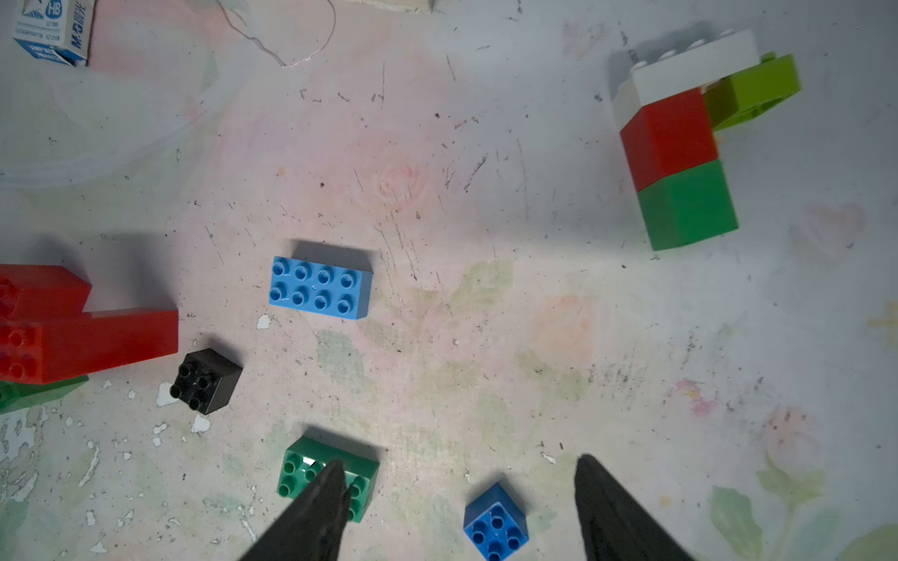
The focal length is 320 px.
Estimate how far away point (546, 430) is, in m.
0.222
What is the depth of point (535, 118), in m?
0.218
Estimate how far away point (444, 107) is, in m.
0.224
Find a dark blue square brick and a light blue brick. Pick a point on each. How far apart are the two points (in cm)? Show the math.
Dark blue square brick: pixel (494, 517), depth: about 20.9 cm
Light blue brick: pixel (310, 287), depth: about 21.8 cm
Gap across the image: about 18.9 cm
Depth gap = 21.8 - 20.9 = 0.9 cm
Total distance = sqrt(gap across the image^2 + depth gap^2) = sqrt(18.9^2 + 0.9^2) = 18.9 cm
